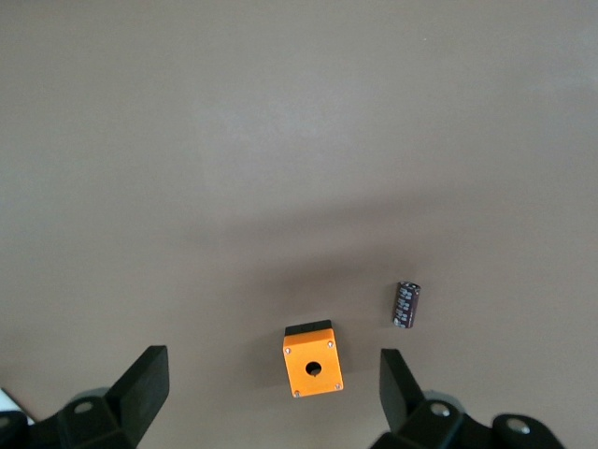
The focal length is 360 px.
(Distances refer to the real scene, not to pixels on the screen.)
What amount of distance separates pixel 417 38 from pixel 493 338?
0.453m

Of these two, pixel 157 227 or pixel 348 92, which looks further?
pixel 157 227

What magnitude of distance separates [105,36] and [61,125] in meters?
0.137

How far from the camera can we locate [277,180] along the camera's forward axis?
0.512m

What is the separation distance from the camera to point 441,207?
519 millimetres

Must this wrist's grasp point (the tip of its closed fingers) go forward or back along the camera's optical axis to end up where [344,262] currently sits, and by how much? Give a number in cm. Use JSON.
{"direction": "forward", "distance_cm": 37.0}

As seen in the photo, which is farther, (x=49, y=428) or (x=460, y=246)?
(x=460, y=246)

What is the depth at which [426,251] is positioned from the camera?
53.1cm

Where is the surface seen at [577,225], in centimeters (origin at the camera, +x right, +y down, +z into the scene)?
(40.5, 0.0, 52.4)

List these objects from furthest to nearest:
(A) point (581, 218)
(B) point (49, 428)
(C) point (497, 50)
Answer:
(A) point (581, 218)
(C) point (497, 50)
(B) point (49, 428)

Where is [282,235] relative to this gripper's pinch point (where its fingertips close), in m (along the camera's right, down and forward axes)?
(-0.016, -0.046, 0.362)

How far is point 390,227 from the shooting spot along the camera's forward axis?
1.721 feet

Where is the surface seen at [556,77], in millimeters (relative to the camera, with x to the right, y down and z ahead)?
(348, -203, 488)

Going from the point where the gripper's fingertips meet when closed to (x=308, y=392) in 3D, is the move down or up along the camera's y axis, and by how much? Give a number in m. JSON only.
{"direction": "down", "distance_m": 0.174}

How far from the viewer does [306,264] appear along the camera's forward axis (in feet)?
1.752

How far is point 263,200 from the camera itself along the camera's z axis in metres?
0.517

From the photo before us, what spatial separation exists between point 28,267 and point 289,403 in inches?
17.65

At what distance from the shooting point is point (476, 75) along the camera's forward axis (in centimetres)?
48.8

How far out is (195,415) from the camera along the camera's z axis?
579mm

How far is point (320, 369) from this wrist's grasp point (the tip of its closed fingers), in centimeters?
36.6

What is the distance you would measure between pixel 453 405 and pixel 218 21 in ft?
1.688

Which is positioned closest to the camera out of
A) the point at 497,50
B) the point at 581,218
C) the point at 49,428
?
the point at 49,428

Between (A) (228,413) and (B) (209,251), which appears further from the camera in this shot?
(A) (228,413)

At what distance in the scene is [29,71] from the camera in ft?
1.594

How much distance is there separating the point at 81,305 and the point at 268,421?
34.4cm

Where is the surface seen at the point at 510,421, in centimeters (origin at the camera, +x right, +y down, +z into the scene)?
(5.8, 5.4, 9.9)

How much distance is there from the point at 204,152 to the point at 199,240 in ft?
0.414
